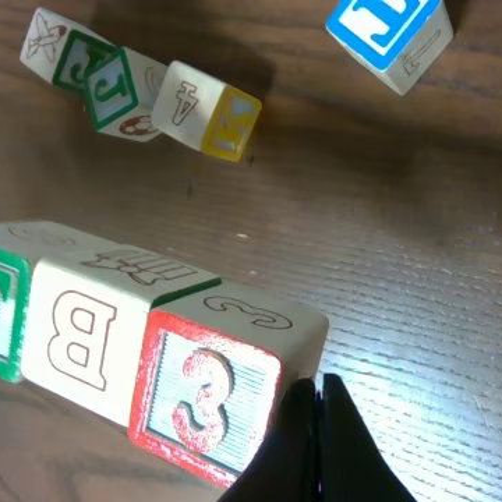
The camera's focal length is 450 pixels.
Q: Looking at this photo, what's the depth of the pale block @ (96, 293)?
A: about 0.098 m
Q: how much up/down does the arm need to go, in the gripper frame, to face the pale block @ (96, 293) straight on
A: up by 0.021 m
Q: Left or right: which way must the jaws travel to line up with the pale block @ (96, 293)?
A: left
